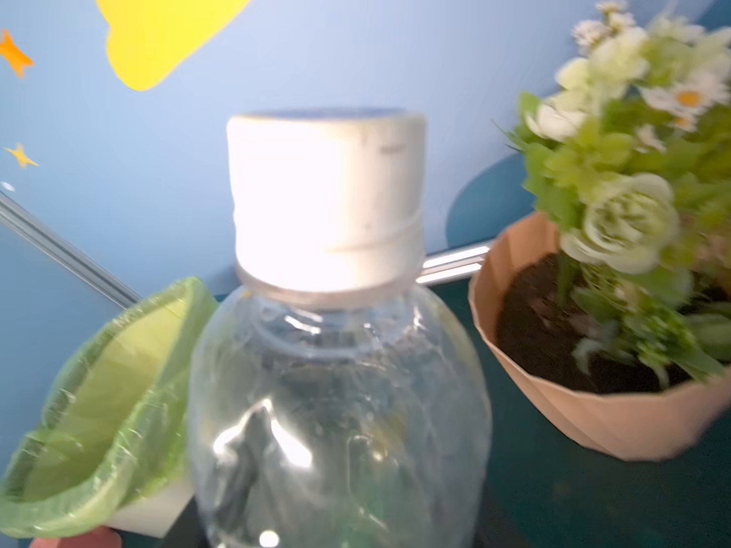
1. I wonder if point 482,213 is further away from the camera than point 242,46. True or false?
true
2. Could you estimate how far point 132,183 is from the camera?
544 millimeters
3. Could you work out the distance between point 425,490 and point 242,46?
442 millimeters
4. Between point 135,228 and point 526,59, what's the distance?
683 millimeters
